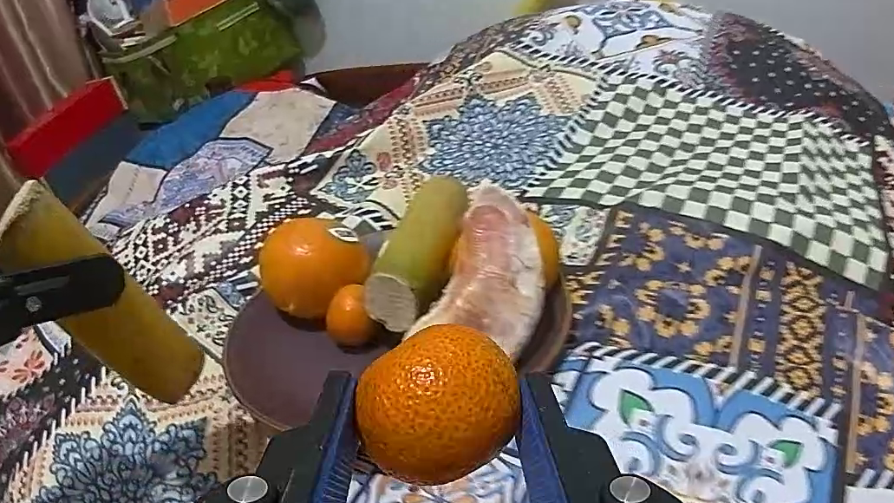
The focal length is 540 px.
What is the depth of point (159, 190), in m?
0.87
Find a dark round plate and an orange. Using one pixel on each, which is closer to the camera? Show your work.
Dark round plate: pixel (281, 359), depth ≈ 29.3 cm
Orange: pixel (435, 402), depth ≈ 10.1 cm
Compare the depths: 10.1 < 29.3
Closer: orange
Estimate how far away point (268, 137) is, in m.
0.95
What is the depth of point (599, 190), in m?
0.35
